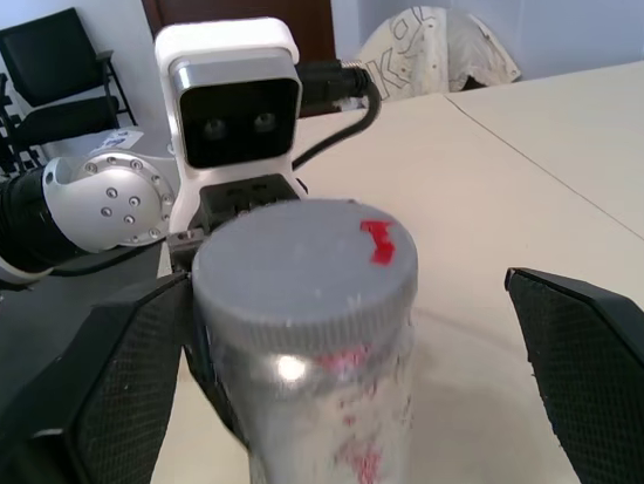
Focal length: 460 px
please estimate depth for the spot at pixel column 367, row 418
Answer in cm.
about 8.9 centimeters
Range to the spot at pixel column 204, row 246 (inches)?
about 3.9 inches
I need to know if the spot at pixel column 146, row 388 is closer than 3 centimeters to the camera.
no
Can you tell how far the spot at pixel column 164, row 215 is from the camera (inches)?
about 9.8 inches
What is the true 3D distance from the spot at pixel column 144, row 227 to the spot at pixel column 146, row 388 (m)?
about 0.193 meters
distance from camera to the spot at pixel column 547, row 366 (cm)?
about 8.7 centimeters
